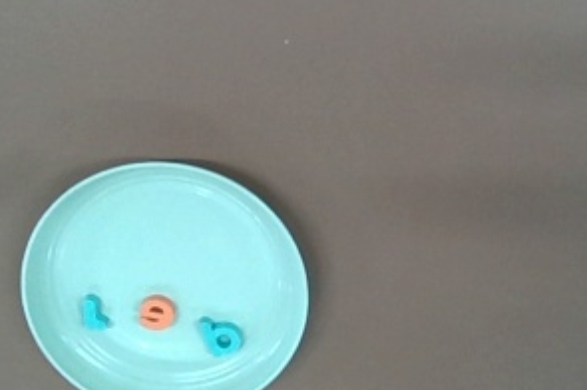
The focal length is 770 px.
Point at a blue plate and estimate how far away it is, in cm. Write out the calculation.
Location: (164, 283)
Opposite edges: (22, 290), (307, 290)
Size in the image = 307 - 22 = 285 px
True size: about 19.7 cm
Distance from the camera = focal length * true size / size in the image = 770 * 19.7 / 285 = 53.2 cm
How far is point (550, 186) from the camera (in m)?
0.526
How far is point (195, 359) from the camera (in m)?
0.568
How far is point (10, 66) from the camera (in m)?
0.510
